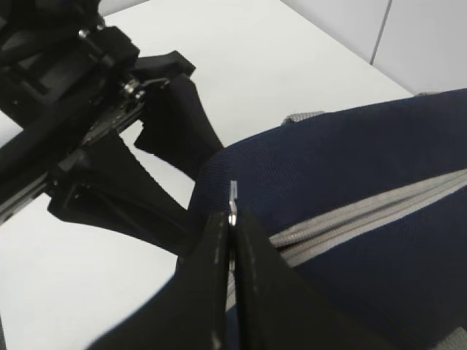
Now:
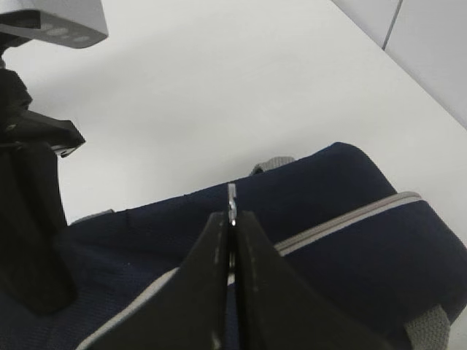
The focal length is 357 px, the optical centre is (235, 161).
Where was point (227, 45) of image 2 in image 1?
[232, 71]
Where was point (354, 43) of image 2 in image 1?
[347, 62]
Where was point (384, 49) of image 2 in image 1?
[371, 64]
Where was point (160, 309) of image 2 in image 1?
on the gripper
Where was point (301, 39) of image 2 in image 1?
[299, 61]
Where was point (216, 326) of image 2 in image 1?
on the gripper
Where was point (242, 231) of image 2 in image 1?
on the gripper
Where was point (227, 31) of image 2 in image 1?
[230, 59]
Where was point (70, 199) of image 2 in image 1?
hidden
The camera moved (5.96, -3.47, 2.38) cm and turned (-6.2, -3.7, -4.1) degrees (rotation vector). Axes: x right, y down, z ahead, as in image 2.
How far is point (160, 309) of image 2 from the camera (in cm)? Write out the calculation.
Same point in image 1: it moves with the camera, so can't triangulate
Depth by eye ≈ 6.7 cm
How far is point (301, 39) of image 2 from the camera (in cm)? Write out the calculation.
Same point in image 1: (299, 61)
Lens distortion: small
Without the rotation = (299, 61) rotated by (6.2, 3.7, 4.1) degrees = (335, 22)
Parallax in x = 335 - 301 = 34 px
Pixels from centre = 335 - 235 = 100 px
Depth = (focal length · move right - pixels from centre · move ahead) / parallax = (357 · 5.96 - 100 · 2.38) / 34 = (2127.72 - 238) / 34 = 1889.72 / 34 = 55.6 cm
